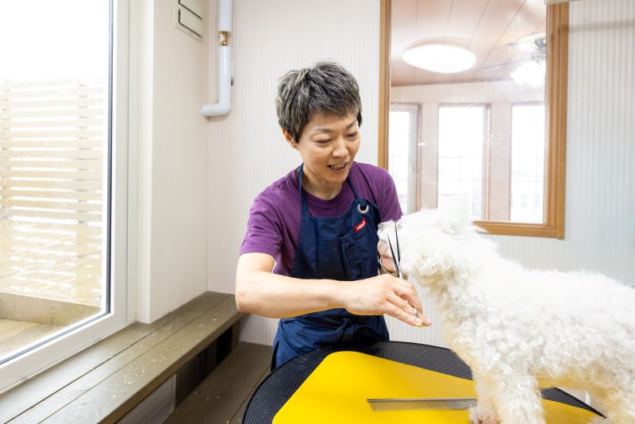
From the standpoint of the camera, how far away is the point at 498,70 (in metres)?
1.69

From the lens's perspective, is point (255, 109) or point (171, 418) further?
point (255, 109)

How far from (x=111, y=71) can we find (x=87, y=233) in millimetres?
722

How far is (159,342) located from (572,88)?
2145 millimetres

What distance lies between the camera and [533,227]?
1.65m

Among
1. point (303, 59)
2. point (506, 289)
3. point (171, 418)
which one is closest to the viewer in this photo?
point (506, 289)

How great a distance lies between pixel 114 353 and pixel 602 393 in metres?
1.55

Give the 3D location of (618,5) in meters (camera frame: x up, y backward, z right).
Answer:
(0.90, -1.53, 1.32)

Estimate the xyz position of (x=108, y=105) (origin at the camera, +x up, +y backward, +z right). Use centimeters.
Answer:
(47, -155, -93)

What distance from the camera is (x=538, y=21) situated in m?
1.64

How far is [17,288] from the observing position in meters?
1.26

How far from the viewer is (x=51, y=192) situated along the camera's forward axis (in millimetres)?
1371

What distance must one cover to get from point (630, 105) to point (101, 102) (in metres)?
2.32

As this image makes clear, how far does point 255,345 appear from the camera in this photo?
2092 mm

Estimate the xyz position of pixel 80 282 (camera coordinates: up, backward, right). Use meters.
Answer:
(-0.30, -1.51, -1.02)

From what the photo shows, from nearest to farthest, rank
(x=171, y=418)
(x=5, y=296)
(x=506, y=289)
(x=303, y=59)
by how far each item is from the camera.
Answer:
(x=506, y=289), (x=5, y=296), (x=171, y=418), (x=303, y=59)

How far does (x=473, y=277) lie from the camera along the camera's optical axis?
26.4 inches

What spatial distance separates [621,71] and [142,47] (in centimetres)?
215

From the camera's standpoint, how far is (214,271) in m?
2.15

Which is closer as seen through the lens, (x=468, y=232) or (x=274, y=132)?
(x=468, y=232)

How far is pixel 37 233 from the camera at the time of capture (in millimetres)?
1325

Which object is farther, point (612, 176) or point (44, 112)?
point (612, 176)

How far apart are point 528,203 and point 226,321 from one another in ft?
5.23
